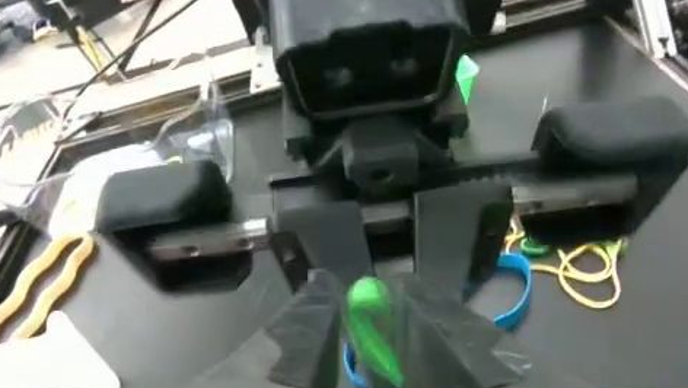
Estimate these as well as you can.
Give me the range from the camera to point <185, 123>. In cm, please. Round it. 48 cm
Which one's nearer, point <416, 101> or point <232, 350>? point <416, 101>
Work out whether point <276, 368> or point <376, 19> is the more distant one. point <376, 19>
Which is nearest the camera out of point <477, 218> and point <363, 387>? point <477, 218>
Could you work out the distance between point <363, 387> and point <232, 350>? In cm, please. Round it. 11 cm
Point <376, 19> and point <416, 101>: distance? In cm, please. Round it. 4 cm
